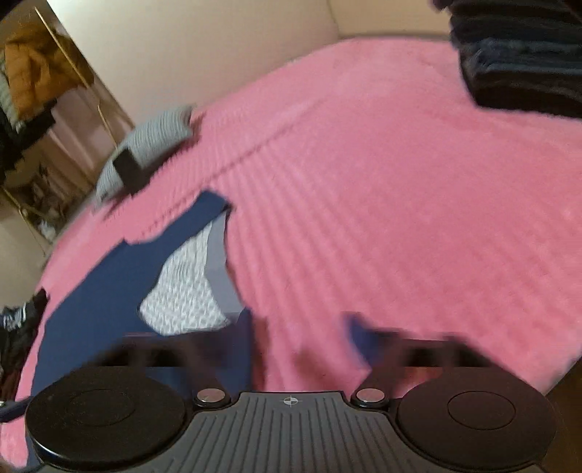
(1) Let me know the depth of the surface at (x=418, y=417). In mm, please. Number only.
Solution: 47
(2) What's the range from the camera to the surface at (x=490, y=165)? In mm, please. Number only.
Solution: 247
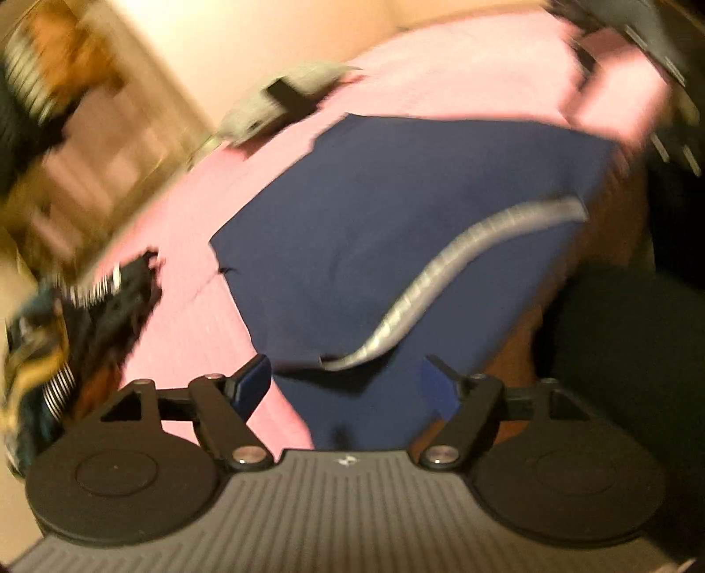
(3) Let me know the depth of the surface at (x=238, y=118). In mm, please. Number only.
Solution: 780
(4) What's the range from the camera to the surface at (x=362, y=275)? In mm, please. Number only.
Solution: 253
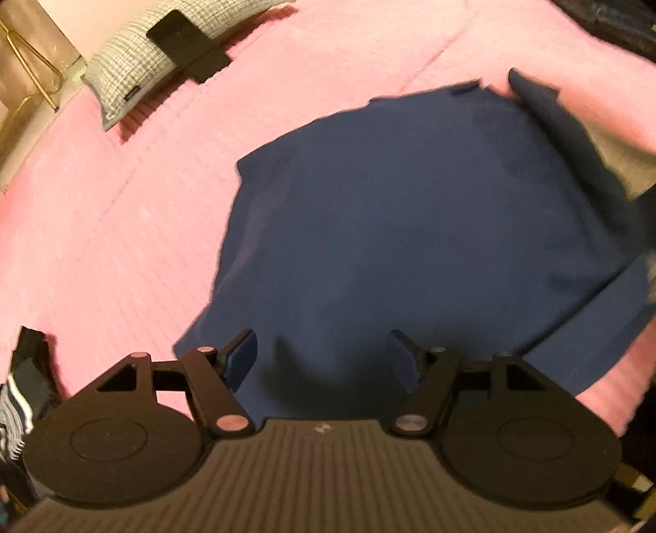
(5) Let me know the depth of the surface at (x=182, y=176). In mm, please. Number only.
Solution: 376
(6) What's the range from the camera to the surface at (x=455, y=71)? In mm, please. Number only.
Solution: 350
